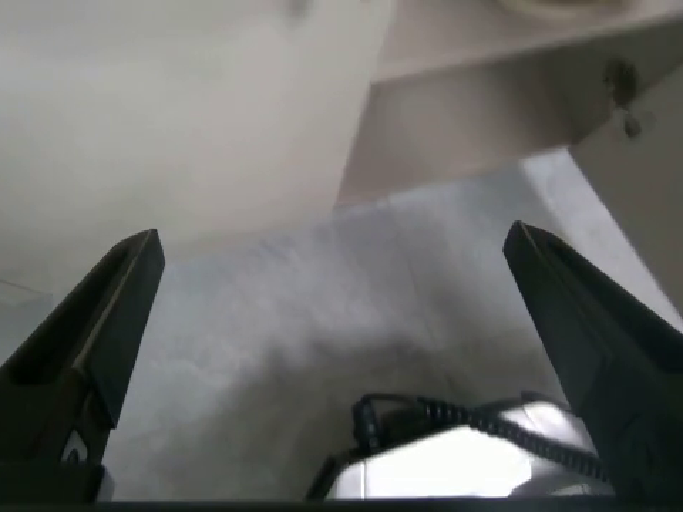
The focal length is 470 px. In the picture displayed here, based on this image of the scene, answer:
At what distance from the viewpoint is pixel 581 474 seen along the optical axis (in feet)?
1.619

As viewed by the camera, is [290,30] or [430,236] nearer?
[290,30]

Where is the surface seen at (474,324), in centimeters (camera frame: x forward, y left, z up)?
(75.4, -21.0, -11.0)

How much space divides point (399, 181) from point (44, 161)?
46.9cm

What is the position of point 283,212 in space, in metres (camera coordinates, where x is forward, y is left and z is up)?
(0.557, 0.071, 0.053)

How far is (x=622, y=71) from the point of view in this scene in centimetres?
60.0

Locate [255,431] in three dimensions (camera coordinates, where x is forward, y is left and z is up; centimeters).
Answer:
(67.6, 12.9, -26.2)

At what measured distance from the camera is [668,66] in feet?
1.789

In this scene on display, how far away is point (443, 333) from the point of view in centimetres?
74.5

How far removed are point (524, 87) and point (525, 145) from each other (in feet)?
0.305

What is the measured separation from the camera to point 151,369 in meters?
0.672

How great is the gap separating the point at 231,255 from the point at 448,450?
0.428 m

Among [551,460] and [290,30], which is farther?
[551,460]

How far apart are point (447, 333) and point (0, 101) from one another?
26.02 inches

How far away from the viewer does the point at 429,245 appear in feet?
2.541

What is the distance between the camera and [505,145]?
68.9 centimetres

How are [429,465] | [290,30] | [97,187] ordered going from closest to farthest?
1. [290,30]
2. [97,187]
3. [429,465]

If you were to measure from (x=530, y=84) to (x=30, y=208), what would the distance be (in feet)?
2.226

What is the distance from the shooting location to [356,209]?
2.533 feet

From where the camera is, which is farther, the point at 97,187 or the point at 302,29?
the point at 97,187

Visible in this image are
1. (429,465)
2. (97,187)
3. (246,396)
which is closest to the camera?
(97,187)

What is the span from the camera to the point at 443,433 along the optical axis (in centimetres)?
47.4

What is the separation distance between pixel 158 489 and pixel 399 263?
497 mm
